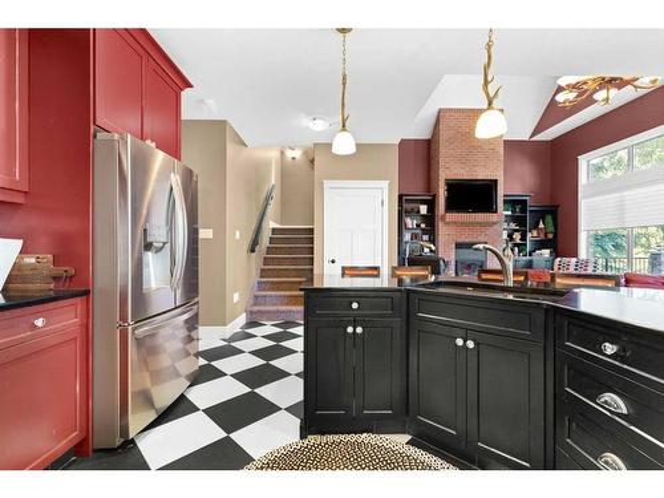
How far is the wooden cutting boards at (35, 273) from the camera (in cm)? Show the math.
Edges: (9, 273), (74, 273)
Real size ≈ 33.7 cm
Size in the image = 74 - 9 = 65 px
Focal length ≈ 320 px
Distance = focal length · real size / size in the image = 320 · 33.7 / 65 = 165.9 cm
